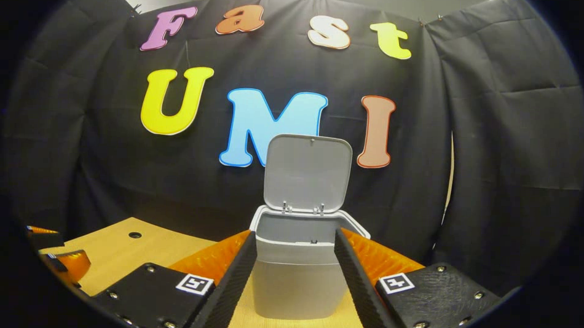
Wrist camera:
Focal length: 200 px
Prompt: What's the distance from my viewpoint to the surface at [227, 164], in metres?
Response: It's 0.622 m away.

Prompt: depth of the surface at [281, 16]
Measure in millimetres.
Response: The depth is 610 mm.

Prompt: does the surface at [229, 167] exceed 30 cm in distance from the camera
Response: yes

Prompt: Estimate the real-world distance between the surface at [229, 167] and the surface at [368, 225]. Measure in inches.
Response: That's roughly 23.5 in.

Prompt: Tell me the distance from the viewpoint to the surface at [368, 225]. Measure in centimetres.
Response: It's roughly 72.5 cm from the lens.

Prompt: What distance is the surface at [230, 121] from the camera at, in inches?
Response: Somewhere near 24.2 in.

